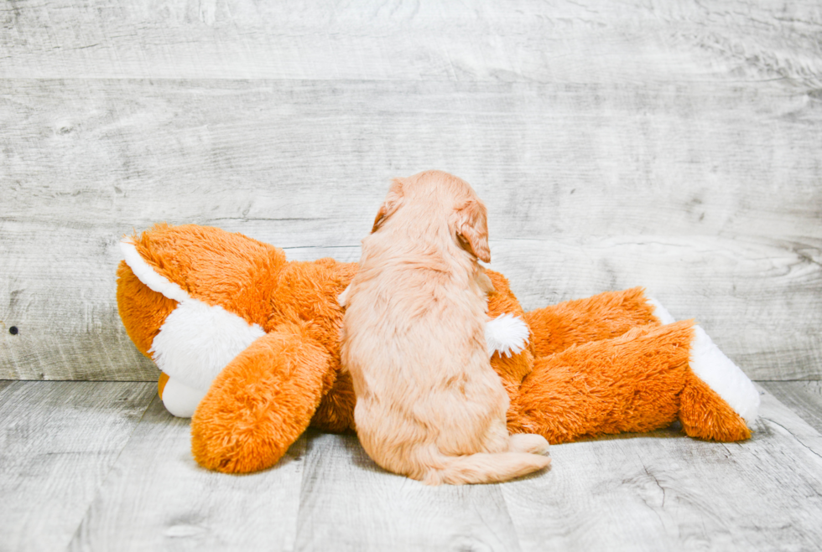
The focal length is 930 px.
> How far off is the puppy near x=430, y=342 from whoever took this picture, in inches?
30.0 in.
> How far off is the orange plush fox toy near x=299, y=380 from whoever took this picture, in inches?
31.4 in.
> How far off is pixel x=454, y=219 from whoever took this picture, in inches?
32.0 in.
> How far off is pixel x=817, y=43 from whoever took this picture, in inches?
41.0 in.
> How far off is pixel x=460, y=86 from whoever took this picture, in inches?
38.9 in.
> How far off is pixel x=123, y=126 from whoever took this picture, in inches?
37.6 in.
